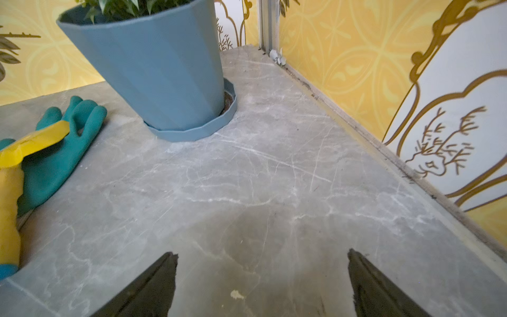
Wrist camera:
**Forward gap along the tool axis between gripper tips and the teal glove near 48,166?**
115mm from the fingertips.

**L/R offset to the teal glove near 48,166 from the tips?**
Should be 241mm left.

